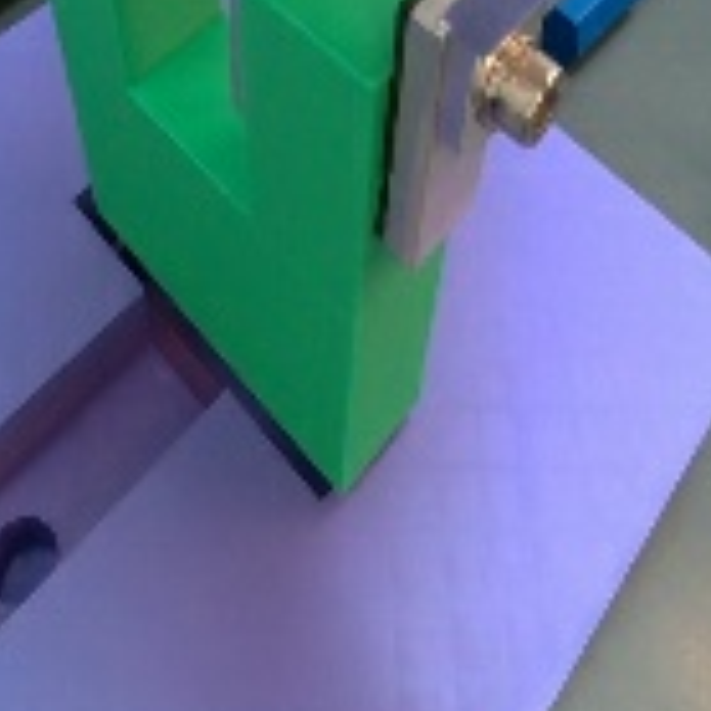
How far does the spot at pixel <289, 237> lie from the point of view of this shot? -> About 15.8 cm
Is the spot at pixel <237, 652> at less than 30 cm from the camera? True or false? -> True
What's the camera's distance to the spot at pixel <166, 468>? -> About 20.1 cm
